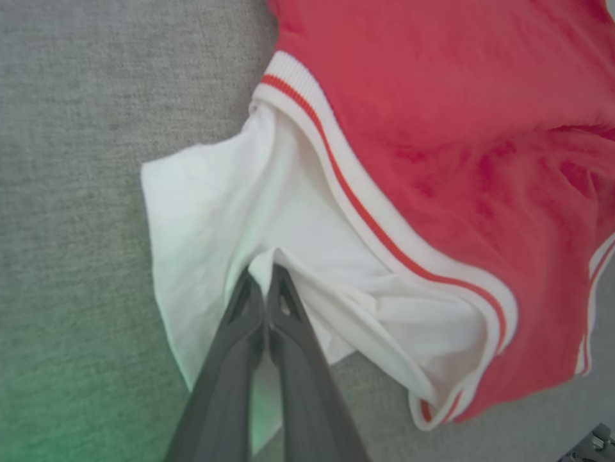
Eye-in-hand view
i need the depth for point 151,306
I need it in cm. Answer: roughly 8.9 cm
What's the distance from my viewpoint to point 32,330? I need it in cm. Answer: roughly 7.6 cm
Work out how far point 467,176 is from the camera's viewpoint. I need it in cm. Answer: roughly 15.4 cm
In three-dimensional space, how far apart are point 103,305 and point 467,176? I need it in cm. Answer: roughly 15.8 cm
Checking: how far is point 69,408 from my camera right now? I need it in cm. Answer: roughly 7.7 cm
What's the depth of point 127,395 in this frame? I need it in cm. Answer: roughly 8.3 cm
From this vantage point, how far off is point 103,305? I need it in cm. Answer: roughly 8.4 cm
